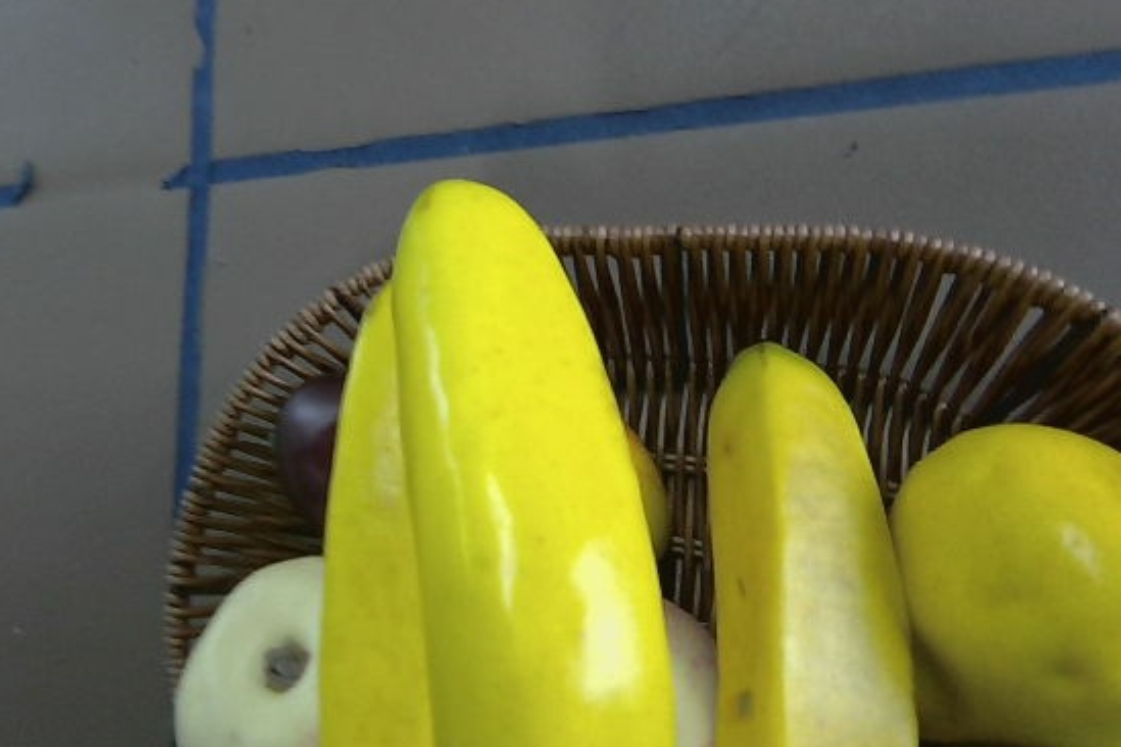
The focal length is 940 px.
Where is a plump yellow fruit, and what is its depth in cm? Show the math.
Pixel: (1005, 523)
Edges: (1006, 425), (1006, 741)
Span in the image = 741 - 425 = 316 px
True span ≈ 6.6 cm
Distance from the camera = focal length * true span / span in the image = 940 * 6.6 / 316 = 19.6 cm
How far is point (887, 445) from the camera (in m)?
0.276
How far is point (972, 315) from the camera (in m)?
0.254
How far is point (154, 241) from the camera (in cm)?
38.5
